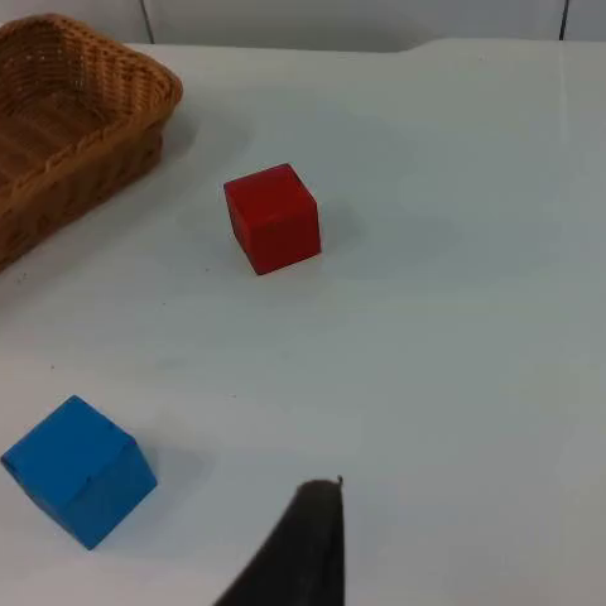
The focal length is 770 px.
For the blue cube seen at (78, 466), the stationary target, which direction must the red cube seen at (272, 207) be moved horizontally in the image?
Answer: left
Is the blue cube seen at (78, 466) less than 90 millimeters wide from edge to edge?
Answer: yes
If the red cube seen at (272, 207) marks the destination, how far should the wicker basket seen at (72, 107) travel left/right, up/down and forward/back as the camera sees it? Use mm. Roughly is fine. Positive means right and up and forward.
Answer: 186, -105, -143
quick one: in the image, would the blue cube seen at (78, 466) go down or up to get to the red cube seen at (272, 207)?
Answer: up
